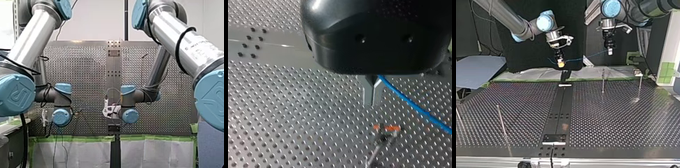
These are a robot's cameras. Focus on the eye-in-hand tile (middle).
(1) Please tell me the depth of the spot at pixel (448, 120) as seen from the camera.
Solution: 0.448m
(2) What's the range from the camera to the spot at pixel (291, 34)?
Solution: 0.585m
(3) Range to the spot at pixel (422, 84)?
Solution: 0.503m
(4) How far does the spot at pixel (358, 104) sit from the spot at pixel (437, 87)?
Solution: 0.203m
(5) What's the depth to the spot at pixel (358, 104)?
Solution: 0.463m
